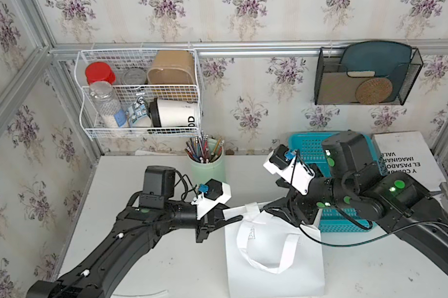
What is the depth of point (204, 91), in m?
1.076
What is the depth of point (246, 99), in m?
1.126
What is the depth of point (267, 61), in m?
1.031
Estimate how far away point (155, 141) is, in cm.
124.3
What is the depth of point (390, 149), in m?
1.129
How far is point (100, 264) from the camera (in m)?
0.508
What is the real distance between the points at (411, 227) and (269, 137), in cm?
79.7
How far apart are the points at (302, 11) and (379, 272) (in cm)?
71.7
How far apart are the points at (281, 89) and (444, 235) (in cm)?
74.7
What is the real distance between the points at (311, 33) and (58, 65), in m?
0.694
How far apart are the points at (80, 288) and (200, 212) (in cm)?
30.4
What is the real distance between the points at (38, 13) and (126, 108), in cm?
30.0
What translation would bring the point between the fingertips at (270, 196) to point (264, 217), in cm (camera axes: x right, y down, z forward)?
-1.2, 4.2, -1.8
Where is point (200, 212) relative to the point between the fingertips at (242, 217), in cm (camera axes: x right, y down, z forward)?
-8.3, -1.5, -6.1
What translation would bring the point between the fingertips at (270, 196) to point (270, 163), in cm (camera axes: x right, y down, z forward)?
-0.4, -5.9, -10.2
